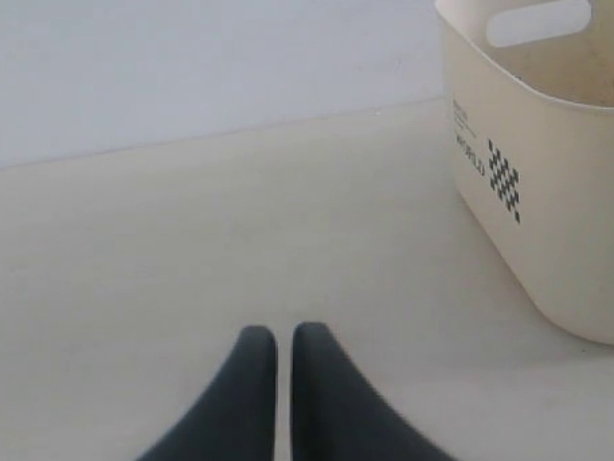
the point at (216, 155) distance from lens - 66 centimeters.
the point at (259, 110) to the point at (476, 442) dist - 44 centimeters.
depth to the point at (108, 98) - 67 centimeters.
the point at (476, 442) z distance from camera - 33 centimeters.
the point at (121, 366) observed depth - 42 centimeters.
the point at (92, 252) distance from lens - 54 centimeters.
